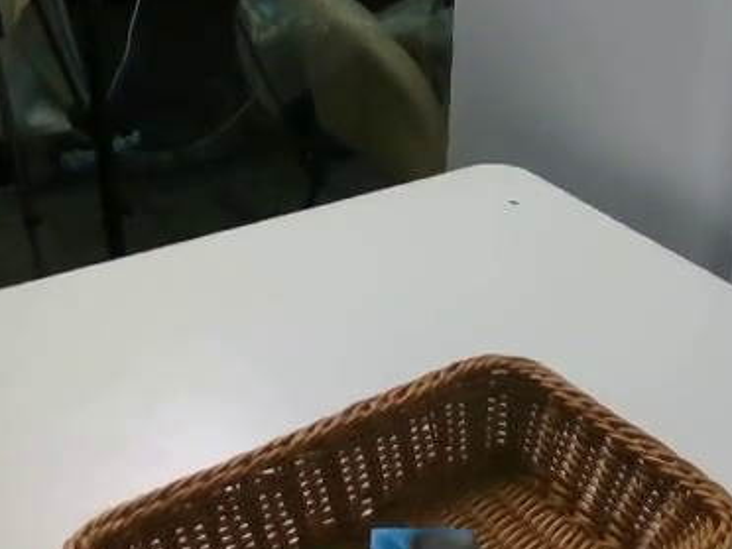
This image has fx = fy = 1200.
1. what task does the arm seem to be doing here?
Possibly picking from or placing into a basket
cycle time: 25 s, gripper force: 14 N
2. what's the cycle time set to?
The cycle time is 25 s.
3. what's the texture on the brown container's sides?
It has a woven, wicker-like texture with small gaps in the sides.
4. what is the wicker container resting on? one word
Table
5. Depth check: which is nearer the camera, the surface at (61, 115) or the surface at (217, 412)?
surface at (217, 412)
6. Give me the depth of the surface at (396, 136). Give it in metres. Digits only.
2.3
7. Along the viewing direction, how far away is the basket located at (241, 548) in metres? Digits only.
0.6
